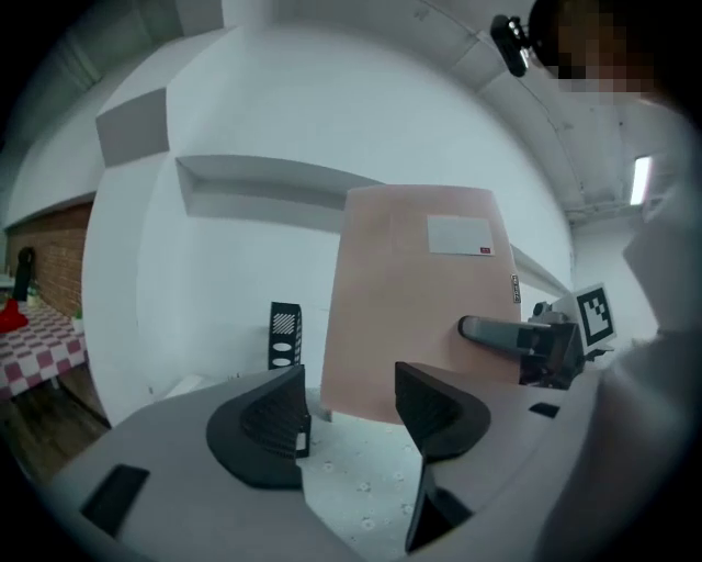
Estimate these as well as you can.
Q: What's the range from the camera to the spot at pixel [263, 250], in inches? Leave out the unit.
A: 21.0
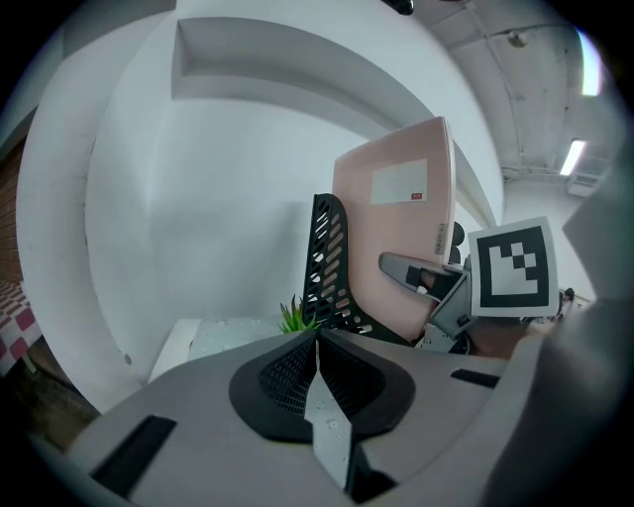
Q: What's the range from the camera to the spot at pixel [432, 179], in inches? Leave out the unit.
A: 5.5
